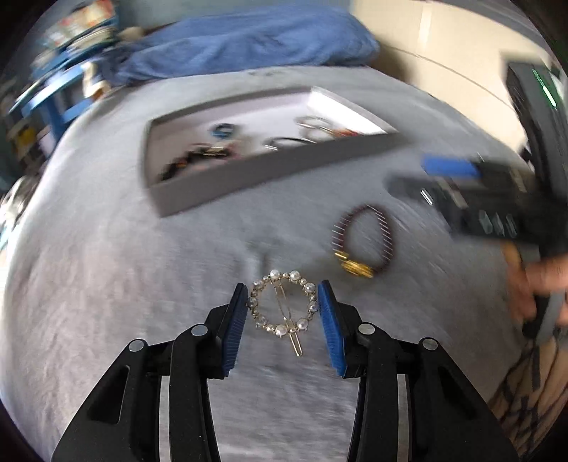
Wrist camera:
**Question:** Is the spot at pixel (387, 387) more remote from the camera than the spot at pixel (211, 229)?
a. No b. Yes
**Answer:** a

**Question:** What's the depth to the spot at pixel (160, 253)?
a. 0.055 m b. 0.033 m c. 0.155 m d. 0.092 m
**Answer:** c

**Question:** Report the depth value at the spot at pixel (394, 93).
a. 0.533 m b. 1.100 m
**Answer:** a

**Question:** Is it the spot at pixel (297, 202) or the spot at pixel (389, 164) that's closer to the camera?
a. the spot at pixel (297, 202) b. the spot at pixel (389, 164)
**Answer:** a

